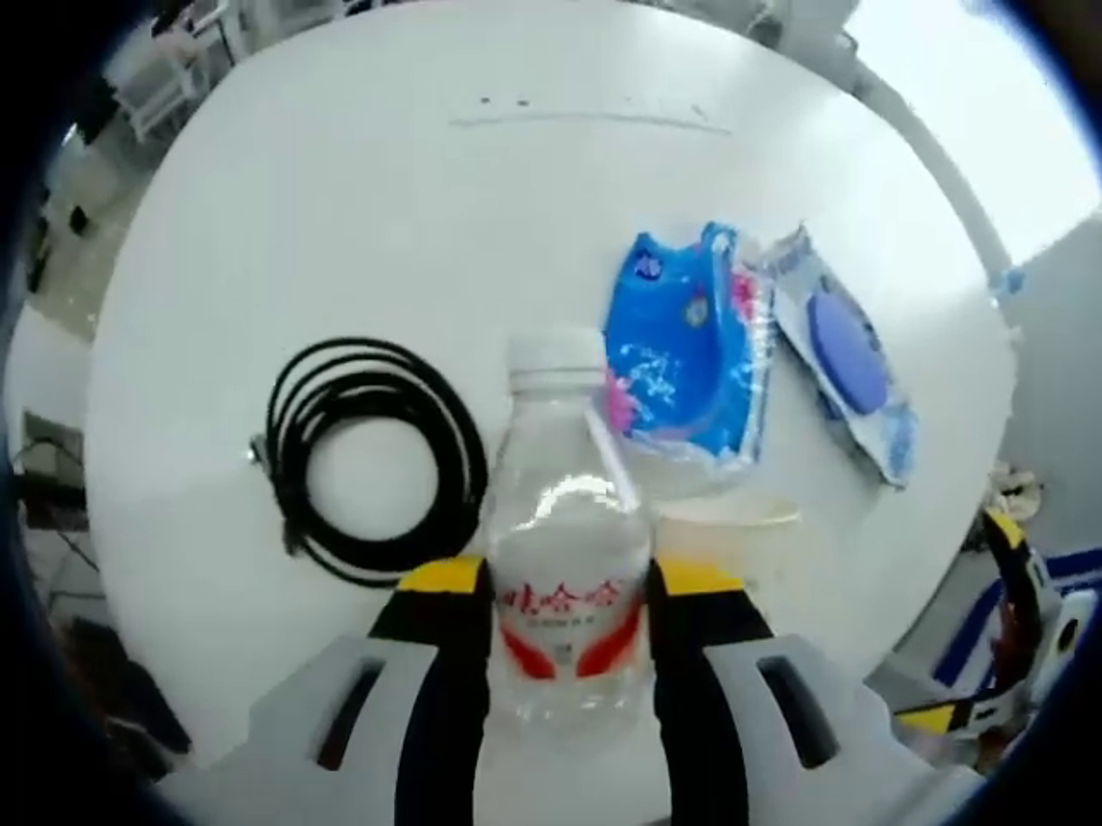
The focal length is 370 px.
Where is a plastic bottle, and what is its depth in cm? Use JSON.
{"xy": [563, 520], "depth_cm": 8.7}
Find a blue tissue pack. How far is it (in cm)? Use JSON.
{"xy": [691, 334], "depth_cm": 18.4}
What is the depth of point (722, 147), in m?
0.27
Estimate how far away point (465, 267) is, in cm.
19.2
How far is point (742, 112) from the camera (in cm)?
31.0
